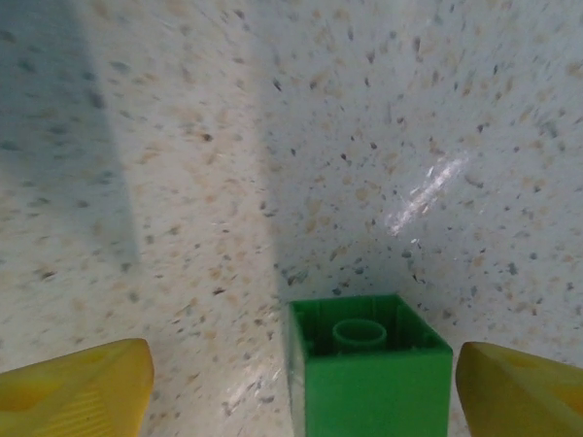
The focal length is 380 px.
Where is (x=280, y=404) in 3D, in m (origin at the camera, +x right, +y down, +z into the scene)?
(-0.003, 0.055, 0.110)

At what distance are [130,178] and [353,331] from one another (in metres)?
0.068

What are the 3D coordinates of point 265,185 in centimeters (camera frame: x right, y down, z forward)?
(-0.7, -0.8, 9.9)

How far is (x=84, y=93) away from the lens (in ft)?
0.298

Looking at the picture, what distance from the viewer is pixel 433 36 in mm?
98

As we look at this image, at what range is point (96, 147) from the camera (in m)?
0.093

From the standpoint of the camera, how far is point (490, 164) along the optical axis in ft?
0.344

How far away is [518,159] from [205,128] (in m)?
0.087

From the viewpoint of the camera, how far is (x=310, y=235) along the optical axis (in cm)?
10.3

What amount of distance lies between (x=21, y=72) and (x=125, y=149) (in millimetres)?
28

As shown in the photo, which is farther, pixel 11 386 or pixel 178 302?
pixel 178 302

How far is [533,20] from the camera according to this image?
10.0 cm

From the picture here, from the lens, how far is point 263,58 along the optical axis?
9.4 cm

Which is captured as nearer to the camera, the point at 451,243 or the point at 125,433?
the point at 125,433

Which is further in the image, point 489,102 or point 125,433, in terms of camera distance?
point 489,102

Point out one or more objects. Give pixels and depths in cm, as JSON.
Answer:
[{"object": "green lego", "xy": [370, 378], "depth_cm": 7.6}]

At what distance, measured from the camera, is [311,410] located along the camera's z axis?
0.250 feet

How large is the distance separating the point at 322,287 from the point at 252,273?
2.0 centimetres
